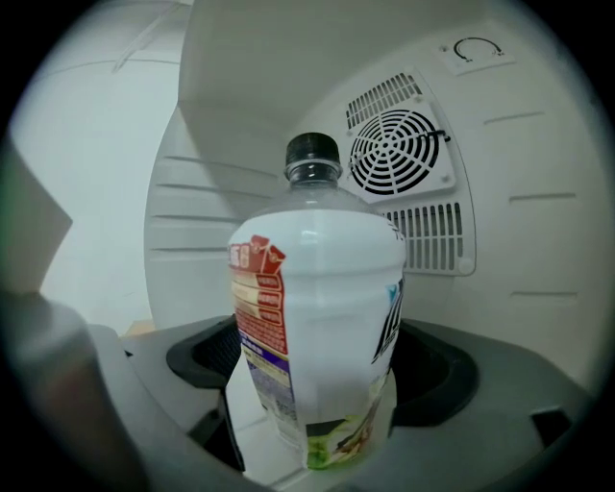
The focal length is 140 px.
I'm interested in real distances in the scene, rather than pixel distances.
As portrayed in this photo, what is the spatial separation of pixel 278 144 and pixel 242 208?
0.136 m

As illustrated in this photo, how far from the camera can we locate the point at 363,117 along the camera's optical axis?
0.120 metres

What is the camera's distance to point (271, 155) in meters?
0.218

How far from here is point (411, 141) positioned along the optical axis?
82mm

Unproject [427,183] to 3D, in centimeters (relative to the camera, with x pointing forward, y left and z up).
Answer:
(8.1, -8.3, 4.4)

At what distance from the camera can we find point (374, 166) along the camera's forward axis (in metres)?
0.109

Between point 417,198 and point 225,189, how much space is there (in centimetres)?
21.9

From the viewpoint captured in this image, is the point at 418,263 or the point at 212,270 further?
the point at 212,270

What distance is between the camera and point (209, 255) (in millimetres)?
167

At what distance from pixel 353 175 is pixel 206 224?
0.607 feet

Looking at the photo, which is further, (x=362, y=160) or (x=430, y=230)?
(x=362, y=160)

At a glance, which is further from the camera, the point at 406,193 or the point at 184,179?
the point at 184,179

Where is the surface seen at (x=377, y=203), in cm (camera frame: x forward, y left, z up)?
(11.5, -5.9, 3.6)

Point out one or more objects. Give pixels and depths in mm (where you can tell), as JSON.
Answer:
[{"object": "drink bottle", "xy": [317, 288]}, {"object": "round fan grille", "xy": [397, 143], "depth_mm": 90}]

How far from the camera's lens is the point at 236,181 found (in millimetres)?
187

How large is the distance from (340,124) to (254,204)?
160 mm

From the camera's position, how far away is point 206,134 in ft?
0.501

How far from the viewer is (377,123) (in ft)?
0.340
